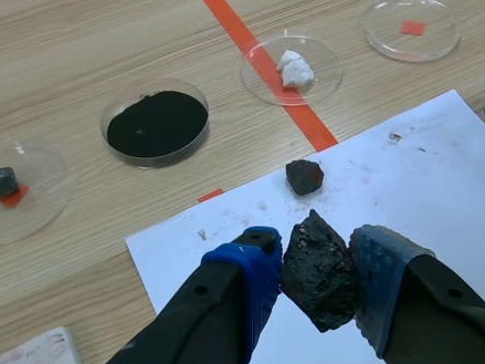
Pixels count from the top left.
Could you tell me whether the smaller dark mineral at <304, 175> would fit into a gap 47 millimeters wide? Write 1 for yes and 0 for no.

1

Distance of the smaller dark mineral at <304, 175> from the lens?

0.316 meters

